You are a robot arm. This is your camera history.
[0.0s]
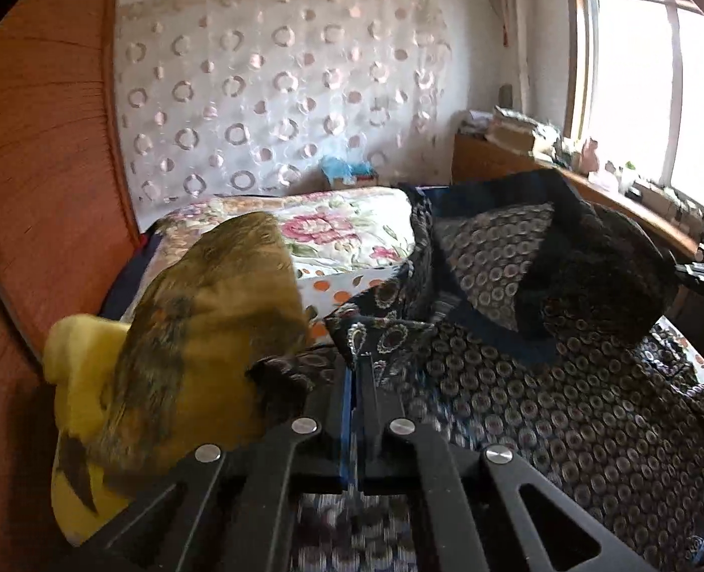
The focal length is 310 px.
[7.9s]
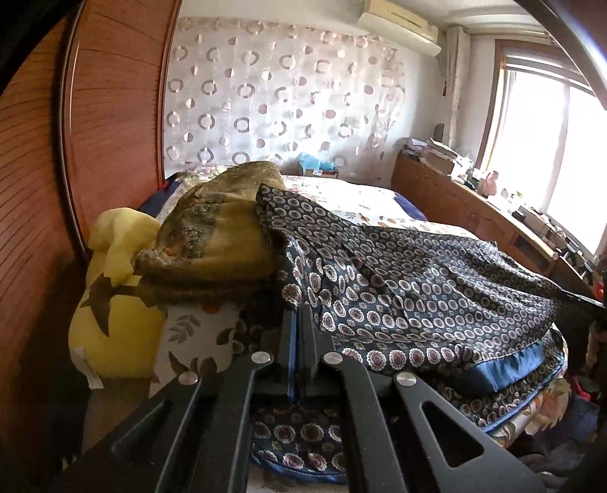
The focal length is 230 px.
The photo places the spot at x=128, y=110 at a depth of 0.57m.
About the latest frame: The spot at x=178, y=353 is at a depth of 0.16m.
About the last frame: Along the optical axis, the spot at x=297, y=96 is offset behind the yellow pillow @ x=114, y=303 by 1.43m.
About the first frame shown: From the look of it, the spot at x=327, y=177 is 1.87m from the camera.
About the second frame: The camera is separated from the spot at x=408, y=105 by 1.83m.
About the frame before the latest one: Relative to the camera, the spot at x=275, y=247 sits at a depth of 0.33m.
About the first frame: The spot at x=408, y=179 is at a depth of 2.18m.
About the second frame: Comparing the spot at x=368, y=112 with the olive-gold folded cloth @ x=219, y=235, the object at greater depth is the spot at x=368, y=112.
